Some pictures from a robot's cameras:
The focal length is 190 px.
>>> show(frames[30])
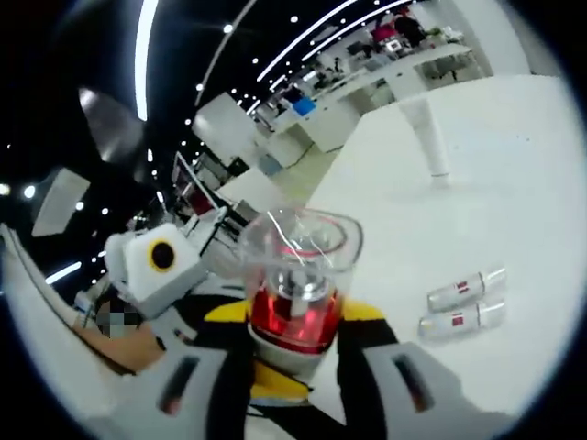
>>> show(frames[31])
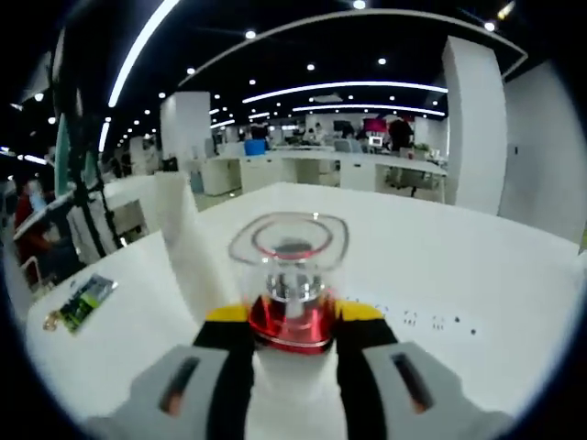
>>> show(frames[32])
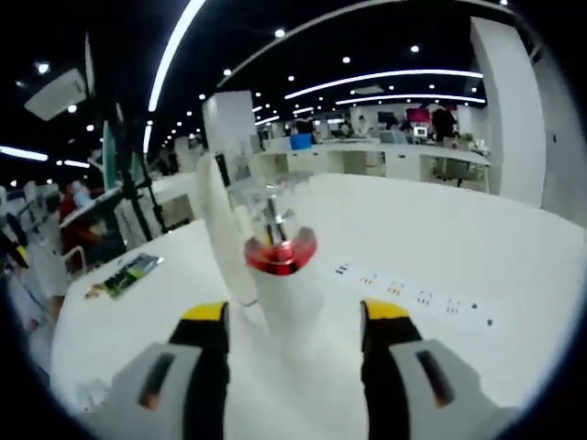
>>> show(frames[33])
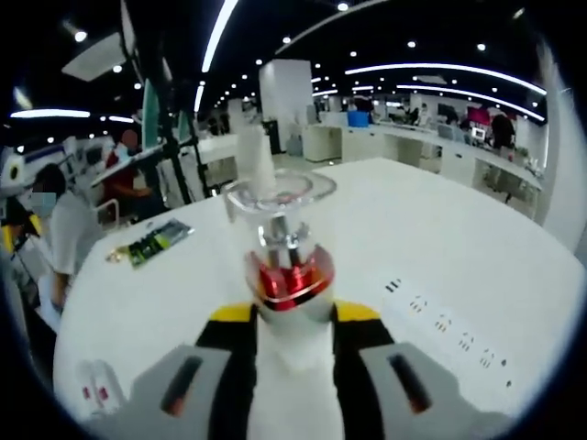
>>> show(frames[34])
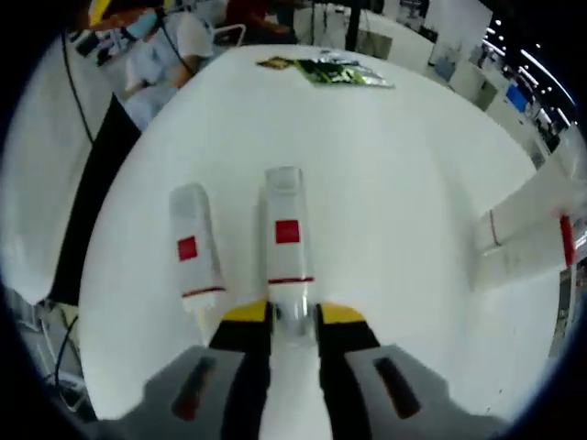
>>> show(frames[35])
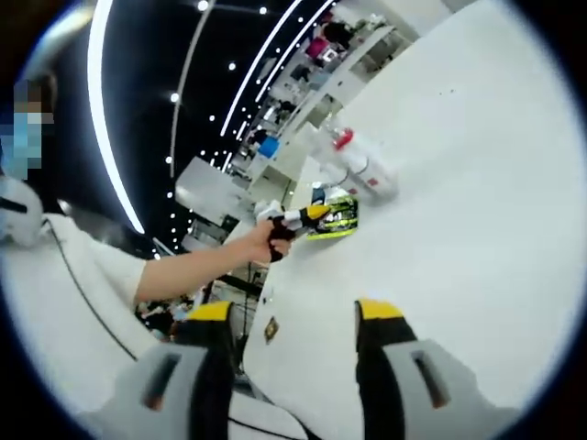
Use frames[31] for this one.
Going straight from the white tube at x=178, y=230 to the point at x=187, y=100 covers 16.0ft.
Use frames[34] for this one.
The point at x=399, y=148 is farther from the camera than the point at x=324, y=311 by 0.3ft.
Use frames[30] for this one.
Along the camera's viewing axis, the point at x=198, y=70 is 7.9ft out.
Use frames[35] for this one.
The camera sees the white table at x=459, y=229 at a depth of 0.5ft.
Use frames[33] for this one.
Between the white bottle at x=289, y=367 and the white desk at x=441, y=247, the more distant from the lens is the white desk.
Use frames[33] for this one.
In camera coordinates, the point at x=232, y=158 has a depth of 5.9ft.
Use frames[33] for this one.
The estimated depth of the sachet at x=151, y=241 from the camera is 1.1ft.
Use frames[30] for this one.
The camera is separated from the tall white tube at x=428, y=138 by 0.8ft.
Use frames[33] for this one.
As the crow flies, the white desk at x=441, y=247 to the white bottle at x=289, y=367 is 0.9ft.
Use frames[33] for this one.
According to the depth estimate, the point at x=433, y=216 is 1.1ft from the camera.
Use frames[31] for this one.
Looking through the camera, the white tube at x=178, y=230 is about 0.3ft away.
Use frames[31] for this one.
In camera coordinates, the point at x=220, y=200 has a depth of 10.2ft.
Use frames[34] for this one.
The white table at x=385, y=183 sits 0.5ft from the camera.
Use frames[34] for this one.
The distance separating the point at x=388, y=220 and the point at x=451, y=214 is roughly 0.3ft.
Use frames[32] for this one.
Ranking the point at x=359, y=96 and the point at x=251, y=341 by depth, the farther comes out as the point at x=359, y=96.
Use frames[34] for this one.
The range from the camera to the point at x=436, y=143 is 0.6ft.
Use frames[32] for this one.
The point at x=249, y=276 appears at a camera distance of 0.6ft.
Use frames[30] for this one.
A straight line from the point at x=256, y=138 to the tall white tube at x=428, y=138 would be 13.1ft long.
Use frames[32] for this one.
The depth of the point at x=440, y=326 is 0.4ft.
